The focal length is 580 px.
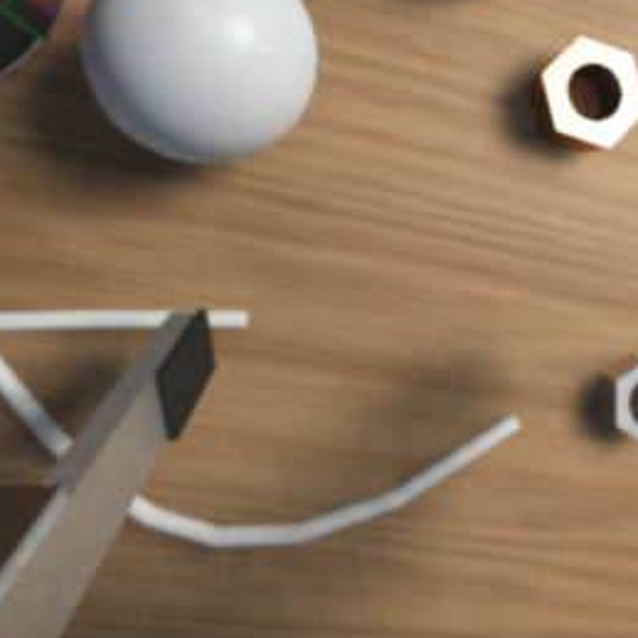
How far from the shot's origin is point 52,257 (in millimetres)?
152

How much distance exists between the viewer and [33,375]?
0.512 ft

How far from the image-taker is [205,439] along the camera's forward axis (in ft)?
0.518

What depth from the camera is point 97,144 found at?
14.9cm

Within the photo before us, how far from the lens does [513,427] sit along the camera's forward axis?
0.504 feet

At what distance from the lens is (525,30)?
14.4 centimetres

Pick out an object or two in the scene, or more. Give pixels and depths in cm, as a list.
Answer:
- ball (198, 50): 10.2 cm
- nut (609, 92): 14.0 cm

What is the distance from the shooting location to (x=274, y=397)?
0.157 metres

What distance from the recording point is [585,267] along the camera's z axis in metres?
0.152
